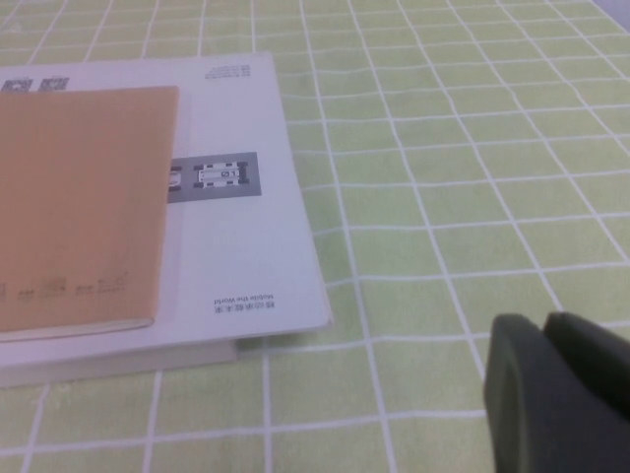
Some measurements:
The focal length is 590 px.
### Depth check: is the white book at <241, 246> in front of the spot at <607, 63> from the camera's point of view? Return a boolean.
true

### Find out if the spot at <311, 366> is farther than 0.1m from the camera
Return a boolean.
true

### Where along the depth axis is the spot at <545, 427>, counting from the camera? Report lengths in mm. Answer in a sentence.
In camera coordinates, the spot at <545, 427> has a depth of 68mm.

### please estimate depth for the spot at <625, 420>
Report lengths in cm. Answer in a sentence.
The range from the camera to the spot at <625, 420> is 7.0cm.

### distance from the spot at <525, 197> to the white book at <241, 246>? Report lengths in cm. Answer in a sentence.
The actual distance between the spot at <525, 197> and the white book at <241, 246> is close to 17.3cm.

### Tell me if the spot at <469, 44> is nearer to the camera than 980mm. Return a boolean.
true

